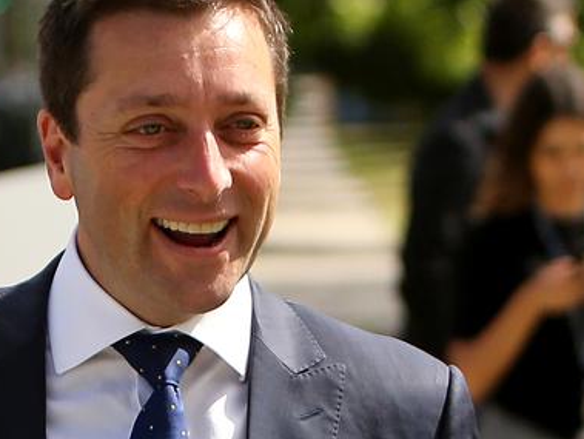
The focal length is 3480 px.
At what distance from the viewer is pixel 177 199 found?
12.9 feet

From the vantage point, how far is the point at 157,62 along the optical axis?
3930mm

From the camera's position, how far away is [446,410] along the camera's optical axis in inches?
164

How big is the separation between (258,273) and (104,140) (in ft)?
86.2

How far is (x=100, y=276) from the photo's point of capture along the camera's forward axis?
413cm

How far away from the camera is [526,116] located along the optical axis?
850cm

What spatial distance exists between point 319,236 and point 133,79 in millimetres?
31736

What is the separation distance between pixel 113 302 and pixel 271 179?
0.80 feet

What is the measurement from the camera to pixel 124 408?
4.04 meters

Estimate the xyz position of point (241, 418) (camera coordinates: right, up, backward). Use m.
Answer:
(-0.06, -0.23, -4.11)

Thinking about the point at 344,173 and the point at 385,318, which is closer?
the point at 385,318

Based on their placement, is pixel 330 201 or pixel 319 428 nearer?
pixel 319 428

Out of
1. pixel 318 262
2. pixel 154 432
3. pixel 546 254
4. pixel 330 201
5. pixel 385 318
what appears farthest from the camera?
pixel 330 201

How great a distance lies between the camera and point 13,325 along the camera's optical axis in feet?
13.6

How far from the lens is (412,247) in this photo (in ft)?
33.4

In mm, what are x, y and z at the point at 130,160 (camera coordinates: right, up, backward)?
(-184, 67, -3966)

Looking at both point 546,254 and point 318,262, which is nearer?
point 546,254

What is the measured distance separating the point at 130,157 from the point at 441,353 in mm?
6355

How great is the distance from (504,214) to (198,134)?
15.5ft

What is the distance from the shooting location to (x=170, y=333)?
4066 millimetres

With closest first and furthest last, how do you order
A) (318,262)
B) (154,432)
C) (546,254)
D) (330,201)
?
1. (154,432)
2. (546,254)
3. (318,262)
4. (330,201)

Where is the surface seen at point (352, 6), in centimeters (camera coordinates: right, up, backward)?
(49, 174, -2847)

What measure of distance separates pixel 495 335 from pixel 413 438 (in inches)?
165
